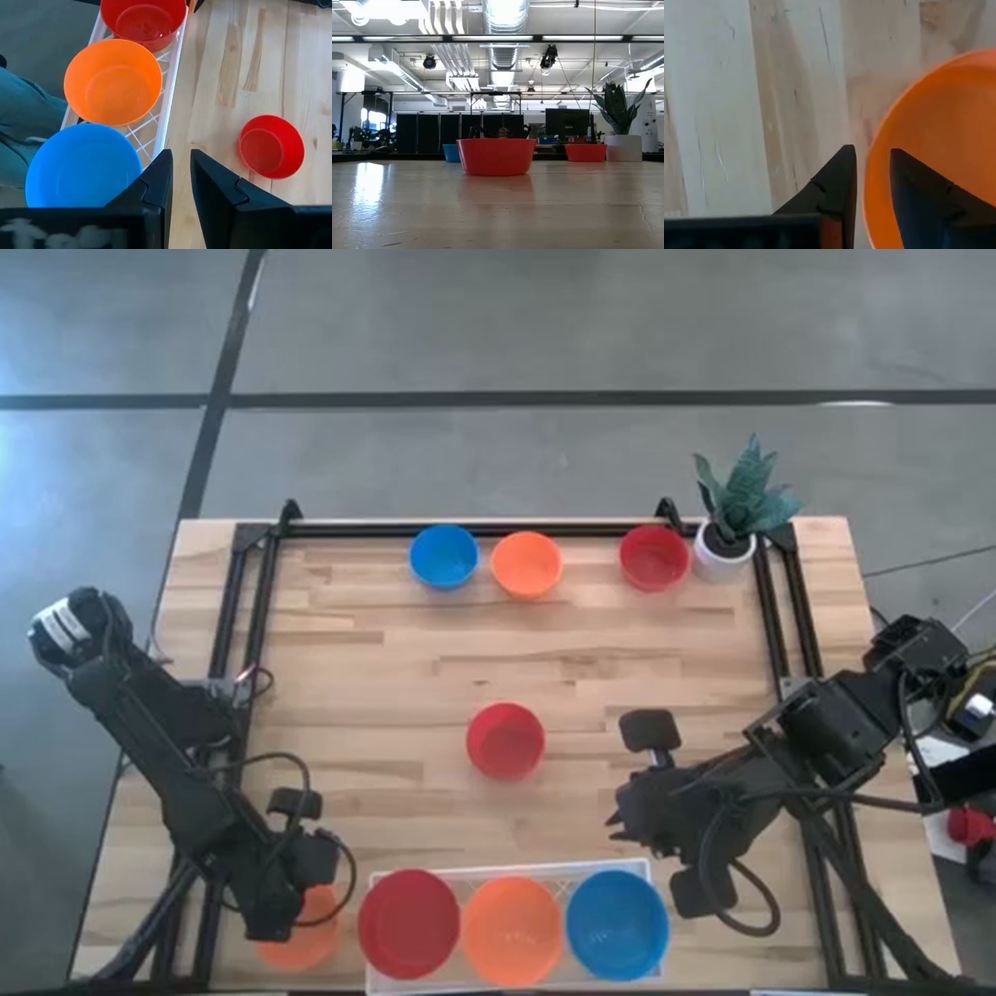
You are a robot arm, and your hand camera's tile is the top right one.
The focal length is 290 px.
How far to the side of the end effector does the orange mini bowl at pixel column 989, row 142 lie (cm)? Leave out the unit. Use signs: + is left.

-6.9

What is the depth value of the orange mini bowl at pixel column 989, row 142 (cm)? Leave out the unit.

16.2

